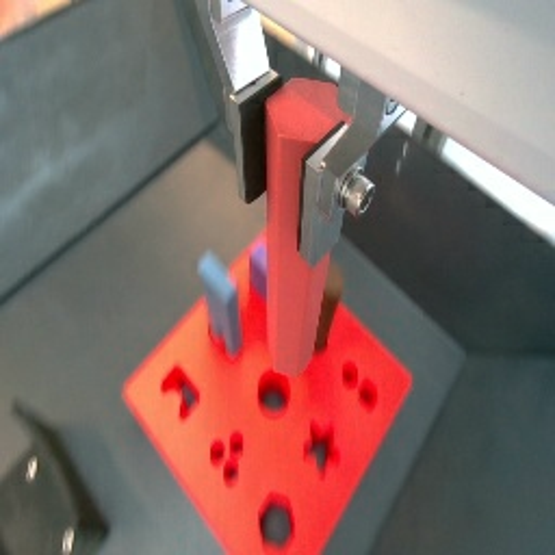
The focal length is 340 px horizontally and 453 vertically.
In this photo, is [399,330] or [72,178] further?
[72,178]

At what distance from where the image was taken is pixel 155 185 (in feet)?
1.80

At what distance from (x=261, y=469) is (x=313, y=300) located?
0.20 metres

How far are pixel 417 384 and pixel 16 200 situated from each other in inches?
22.39

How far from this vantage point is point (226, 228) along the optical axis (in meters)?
0.52

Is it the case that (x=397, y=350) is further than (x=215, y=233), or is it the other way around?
(x=215, y=233)

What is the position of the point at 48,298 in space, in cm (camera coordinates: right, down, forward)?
(-30.7, 2.2, 46.3)

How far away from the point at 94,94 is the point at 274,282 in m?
0.46

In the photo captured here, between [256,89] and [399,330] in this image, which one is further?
[399,330]

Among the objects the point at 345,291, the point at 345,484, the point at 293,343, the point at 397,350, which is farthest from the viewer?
the point at 345,291

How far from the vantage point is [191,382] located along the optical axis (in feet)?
1.22

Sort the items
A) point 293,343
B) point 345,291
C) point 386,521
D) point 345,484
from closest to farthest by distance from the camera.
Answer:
point 293,343 < point 345,484 < point 386,521 < point 345,291

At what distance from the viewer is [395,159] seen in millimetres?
414

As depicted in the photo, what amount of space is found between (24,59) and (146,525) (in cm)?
47.7

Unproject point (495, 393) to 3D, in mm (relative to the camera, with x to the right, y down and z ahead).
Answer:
(257, 100, 384)

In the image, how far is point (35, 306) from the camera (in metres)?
0.46

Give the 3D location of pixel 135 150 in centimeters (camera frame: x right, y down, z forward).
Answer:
(-21.7, -15.2, 53.9)

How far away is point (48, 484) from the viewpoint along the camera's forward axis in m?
0.36

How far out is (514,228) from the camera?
352mm

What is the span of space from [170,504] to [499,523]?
323 mm

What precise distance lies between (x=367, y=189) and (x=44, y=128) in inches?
20.72

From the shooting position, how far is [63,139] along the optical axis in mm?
486

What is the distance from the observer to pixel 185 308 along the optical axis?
1.518 ft
